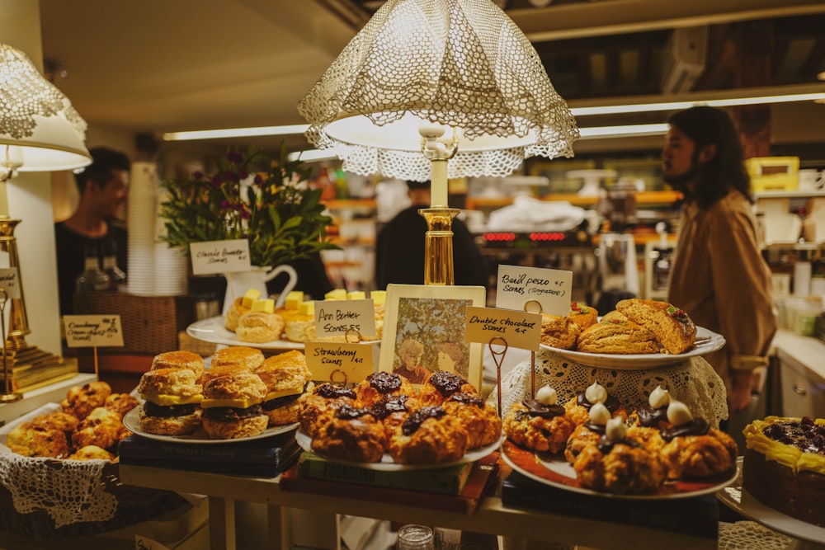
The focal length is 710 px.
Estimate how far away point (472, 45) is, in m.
0.86
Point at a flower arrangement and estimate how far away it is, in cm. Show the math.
Position in the image: (249, 208)
Edge pixels: (165, 199), (330, 218)
Size in the image = √((330 - 165)² + (218 - 199)²) = 166 px
True size ≈ 33.2 cm
Distance = focal length × true size / size in the image = 710 × 33.2 / 166 = 142.0 cm
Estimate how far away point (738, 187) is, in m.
1.74
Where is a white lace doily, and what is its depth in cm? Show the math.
Position in the image: (621, 383)
Edge pixels: (502, 377), (723, 390)
Size in the image = √((723 - 502)² + (390 - 377)²) = 221 px
True size ≈ 30.9 cm
Distance = focal length × true size / size in the image = 710 × 30.9 / 221 = 99.3 cm
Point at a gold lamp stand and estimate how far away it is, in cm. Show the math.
Position in the image: (438, 205)
Edge pixels: (436, 124), (440, 284)
Size in the image = √((440 - 436)² + (284 - 124)²) = 160 px
True size ≈ 23.1 cm
Distance = focal length × true size / size in the image = 710 × 23.1 / 160 = 102.5 cm
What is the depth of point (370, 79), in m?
0.85
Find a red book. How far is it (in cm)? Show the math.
Position in the image: (401, 495)
Edge pixels: (280, 487), (487, 489)
Size in the image = √((487 - 280)² + (489 - 487)²) = 207 px
True size ≈ 23.6 cm
Distance = focal length × true size / size in the image = 710 × 23.6 / 207 = 80.9 cm
